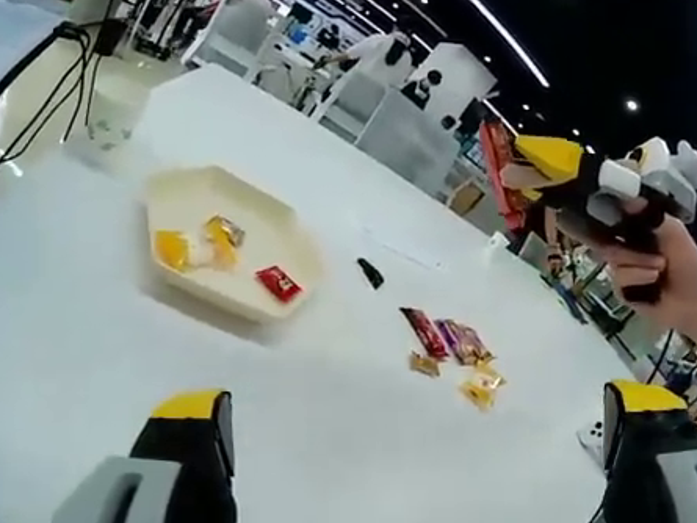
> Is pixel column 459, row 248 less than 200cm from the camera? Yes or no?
Yes
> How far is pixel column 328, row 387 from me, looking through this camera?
Approx. 28.4cm
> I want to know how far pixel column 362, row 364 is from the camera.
Approx. 33.5cm
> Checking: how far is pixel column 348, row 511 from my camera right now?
Approx. 19.2cm
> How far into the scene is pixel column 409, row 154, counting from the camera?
Approx. 123.8cm
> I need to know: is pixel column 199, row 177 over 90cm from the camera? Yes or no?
No
